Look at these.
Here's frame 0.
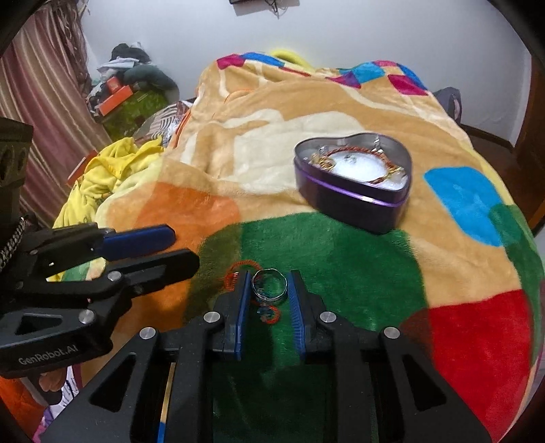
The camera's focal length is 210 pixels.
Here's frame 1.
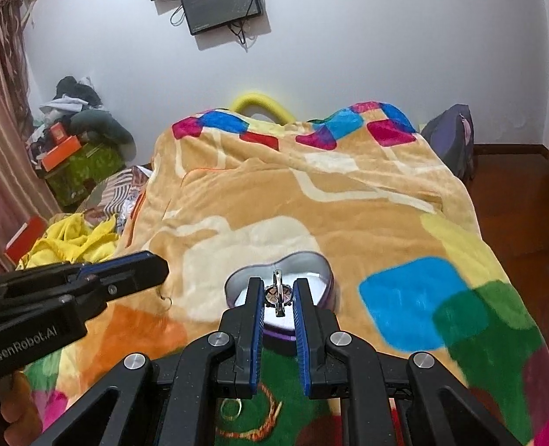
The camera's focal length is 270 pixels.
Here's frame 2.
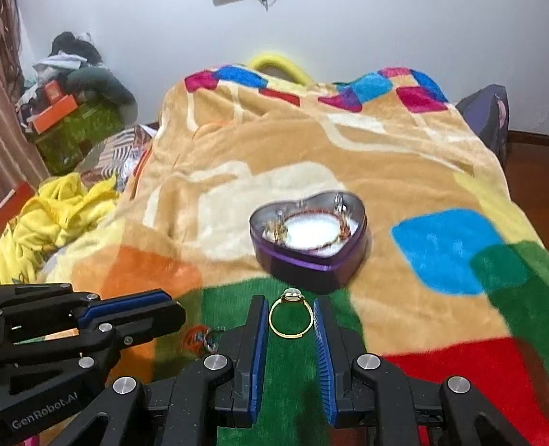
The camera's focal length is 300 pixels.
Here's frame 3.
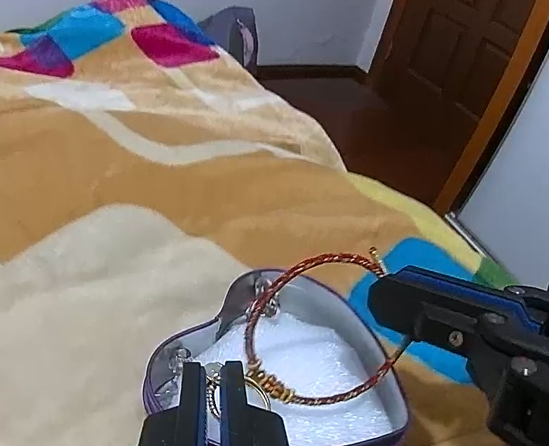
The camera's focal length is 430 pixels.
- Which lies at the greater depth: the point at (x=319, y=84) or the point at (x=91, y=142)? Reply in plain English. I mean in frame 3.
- Of the point at (x=319, y=84) and the point at (x=91, y=142), the camera is farther from the point at (x=319, y=84).
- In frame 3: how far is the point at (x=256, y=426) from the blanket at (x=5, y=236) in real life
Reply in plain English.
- The distance separating the blanket at (x=5, y=236) and the point at (x=256, y=426) is roughly 177 millimetres.
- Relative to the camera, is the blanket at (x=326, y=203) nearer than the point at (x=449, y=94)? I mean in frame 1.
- Yes.
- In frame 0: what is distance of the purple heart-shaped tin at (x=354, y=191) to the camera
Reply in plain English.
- The camera is separated from the purple heart-shaped tin at (x=354, y=191) by 122 millimetres.
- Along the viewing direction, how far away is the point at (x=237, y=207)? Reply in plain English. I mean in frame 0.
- The point at (x=237, y=207) is at a depth of 179 millimetres.
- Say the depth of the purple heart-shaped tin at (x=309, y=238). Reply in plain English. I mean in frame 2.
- Relative to the camera, the purple heart-shaped tin at (x=309, y=238) sits at a depth of 242 millimetres.
